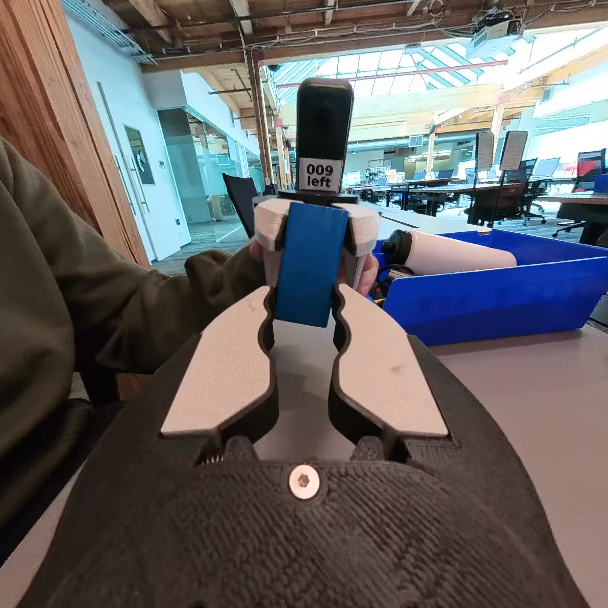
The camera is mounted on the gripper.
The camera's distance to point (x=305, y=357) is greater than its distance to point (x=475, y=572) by 0.291 meters.
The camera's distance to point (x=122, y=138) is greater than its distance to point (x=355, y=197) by 3.418 meters.
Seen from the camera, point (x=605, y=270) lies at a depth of 0.291 meters.
